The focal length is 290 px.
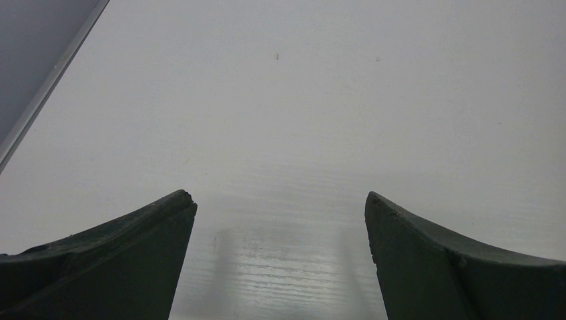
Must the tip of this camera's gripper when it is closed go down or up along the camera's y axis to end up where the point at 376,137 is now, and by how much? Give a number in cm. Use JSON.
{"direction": "up", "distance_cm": 3.7}

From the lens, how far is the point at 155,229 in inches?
4.10

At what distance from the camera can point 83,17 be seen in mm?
340

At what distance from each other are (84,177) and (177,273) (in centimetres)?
14.1

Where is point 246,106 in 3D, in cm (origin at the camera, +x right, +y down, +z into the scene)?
(-3.4, -4.9, 24.6)

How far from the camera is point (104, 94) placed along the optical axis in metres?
0.26

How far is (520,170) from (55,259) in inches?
10.46

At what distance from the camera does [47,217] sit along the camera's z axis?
19.9 cm

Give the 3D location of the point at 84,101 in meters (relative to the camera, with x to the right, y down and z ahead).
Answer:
(-0.179, -0.055, 0.253)

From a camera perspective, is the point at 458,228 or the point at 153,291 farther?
the point at 458,228

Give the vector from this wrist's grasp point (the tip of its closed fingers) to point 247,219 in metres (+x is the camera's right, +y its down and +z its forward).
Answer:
(-0.022, 0.022, 0.047)

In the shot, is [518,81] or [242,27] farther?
[242,27]

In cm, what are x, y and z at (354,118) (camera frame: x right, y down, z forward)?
(5.5, -3.7, 23.7)

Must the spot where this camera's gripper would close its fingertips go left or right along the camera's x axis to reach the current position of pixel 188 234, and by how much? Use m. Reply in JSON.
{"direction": "left", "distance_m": 0.043}

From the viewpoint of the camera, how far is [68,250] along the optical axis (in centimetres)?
7.0

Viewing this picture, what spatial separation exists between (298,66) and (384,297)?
0.690 ft

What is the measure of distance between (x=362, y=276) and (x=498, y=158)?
139mm

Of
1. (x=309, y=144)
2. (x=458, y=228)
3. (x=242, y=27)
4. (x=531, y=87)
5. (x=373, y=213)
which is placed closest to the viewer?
(x=373, y=213)

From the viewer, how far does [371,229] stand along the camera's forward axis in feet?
0.46

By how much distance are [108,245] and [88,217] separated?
0.15m

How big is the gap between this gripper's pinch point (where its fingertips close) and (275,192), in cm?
5.7

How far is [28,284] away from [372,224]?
0.12m

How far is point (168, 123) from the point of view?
0.781 feet

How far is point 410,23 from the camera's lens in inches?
11.65

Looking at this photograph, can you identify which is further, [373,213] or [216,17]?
[216,17]

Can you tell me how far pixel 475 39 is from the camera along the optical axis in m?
0.28

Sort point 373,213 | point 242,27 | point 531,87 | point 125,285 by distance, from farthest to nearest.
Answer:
point 242,27
point 531,87
point 373,213
point 125,285
